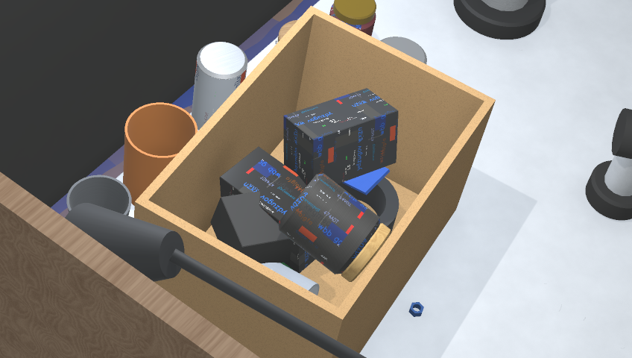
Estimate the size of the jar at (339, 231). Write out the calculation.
Real span ≈ 10.5 cm
Opposite edges: (297, 198), (372, 257)
Span in pixels = √((372 - 297)² + (257 - 198)²) = 95 px
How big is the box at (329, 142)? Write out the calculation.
Real span ≈ 14.2 cm
Opposite edges: (283, 158), (397, 120)
Span in pixels = √((397 - 283)² + (158 - 120)²) = 120 px
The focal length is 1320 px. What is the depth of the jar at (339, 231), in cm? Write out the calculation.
Distance from the camera = focal length × real span / span in pixels = 1320 × 10.5 / 95 = 145.9 cm
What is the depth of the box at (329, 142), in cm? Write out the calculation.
Distance from the camera = focal length × real span / span in pixels = 1320 × 14.2 / 120 = 156.2 cm
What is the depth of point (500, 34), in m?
1.963
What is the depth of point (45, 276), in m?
0.966
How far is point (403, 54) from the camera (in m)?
1.618
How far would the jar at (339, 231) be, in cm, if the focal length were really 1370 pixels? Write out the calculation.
Distance from the camera = focal length × real span / span in pixels = 1370 × 10.5 / 95 = 151.4 cm
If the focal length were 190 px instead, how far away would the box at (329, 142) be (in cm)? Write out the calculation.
Distance from the camera = focal length × real span / span in pixels = 190 × 14.2 / 120 = 22.5 cm
